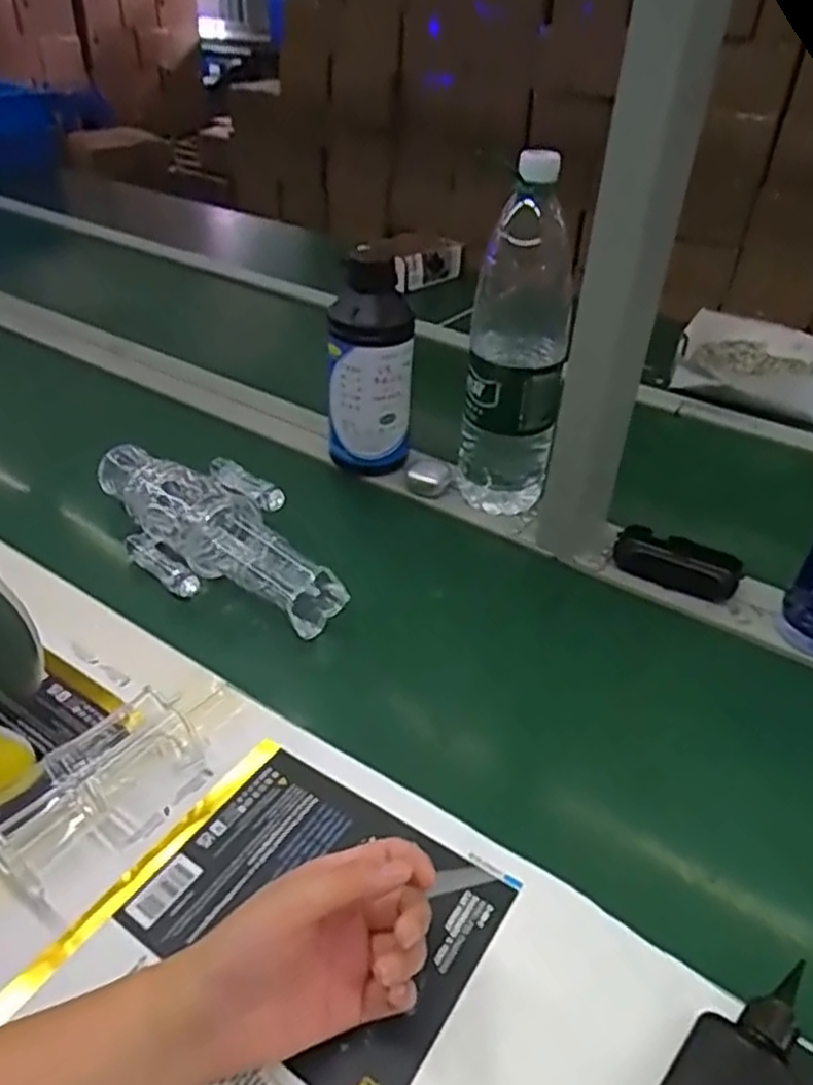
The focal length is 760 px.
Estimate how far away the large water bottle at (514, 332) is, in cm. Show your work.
Edge pixels: (540, 149), (500, 514)
Real size ≈ 33.7 cm
Size in pixels = √((540 − 500)² + (514 − 149)²) = 367 px
Depth = focal length × real size / size in pixels = 760 × 33.7 / 367 = 69.8 cm
